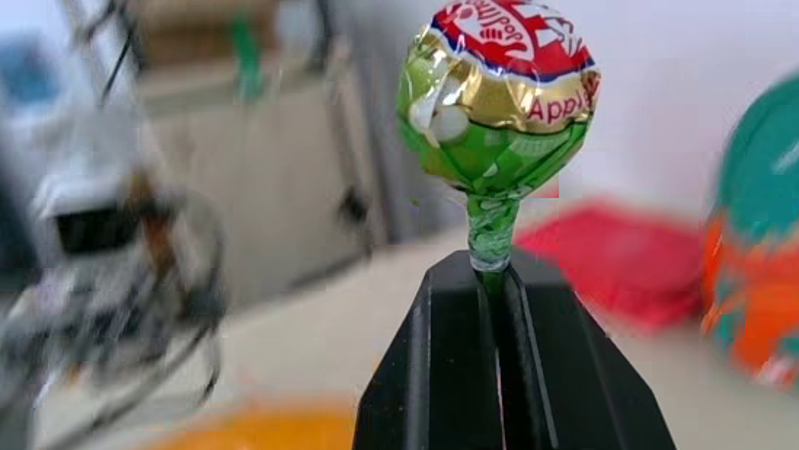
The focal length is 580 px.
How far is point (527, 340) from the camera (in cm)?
7.0
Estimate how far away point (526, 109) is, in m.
0.07
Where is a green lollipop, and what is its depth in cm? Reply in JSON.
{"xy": [495, 91], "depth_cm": 7.2}
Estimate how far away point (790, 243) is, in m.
0.45
